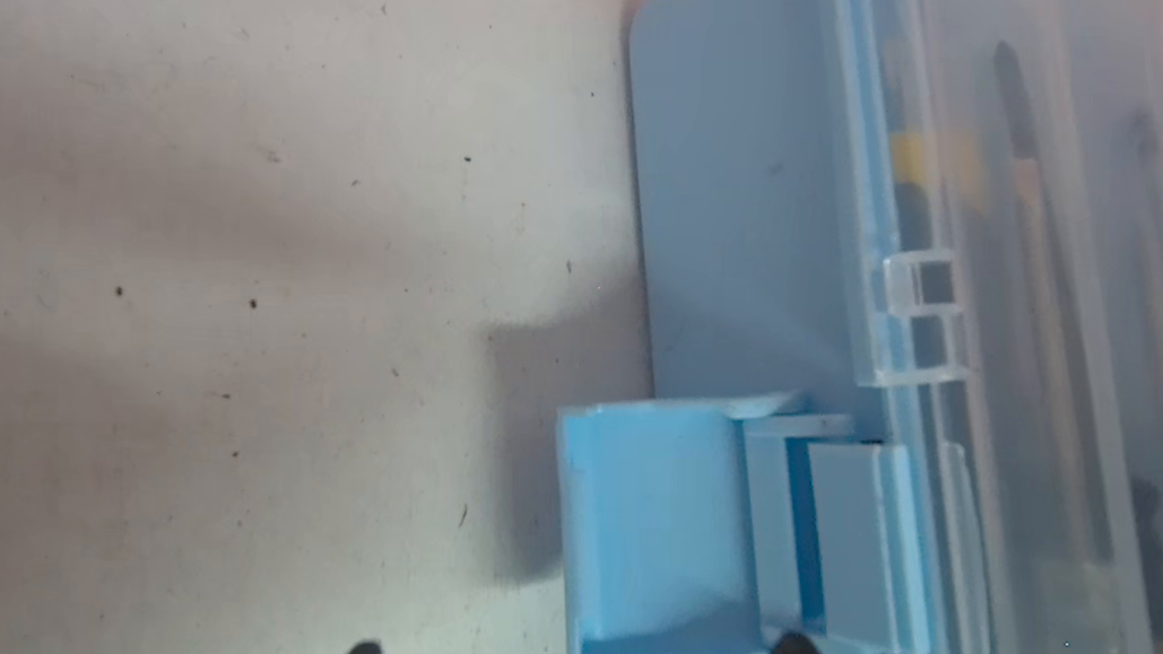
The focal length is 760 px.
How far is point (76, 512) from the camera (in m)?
0.119
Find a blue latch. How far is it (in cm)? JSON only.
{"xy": [741, 525], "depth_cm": 15.1}
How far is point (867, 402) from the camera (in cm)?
14.5
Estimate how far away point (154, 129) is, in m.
0.132
